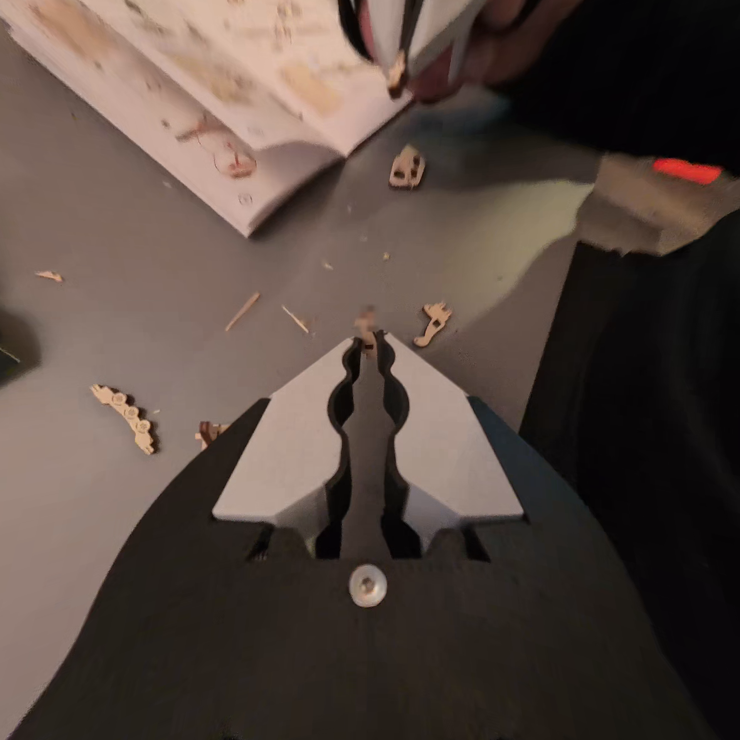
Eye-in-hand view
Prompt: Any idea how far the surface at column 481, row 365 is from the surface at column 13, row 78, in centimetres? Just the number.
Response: 30.4

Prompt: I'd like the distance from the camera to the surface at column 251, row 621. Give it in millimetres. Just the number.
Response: 45

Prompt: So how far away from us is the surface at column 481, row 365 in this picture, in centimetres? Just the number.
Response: 19.1

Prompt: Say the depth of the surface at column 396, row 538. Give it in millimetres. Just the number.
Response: 163

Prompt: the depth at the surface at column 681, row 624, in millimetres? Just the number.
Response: 129

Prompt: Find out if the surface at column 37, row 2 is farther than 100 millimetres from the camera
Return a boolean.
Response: True

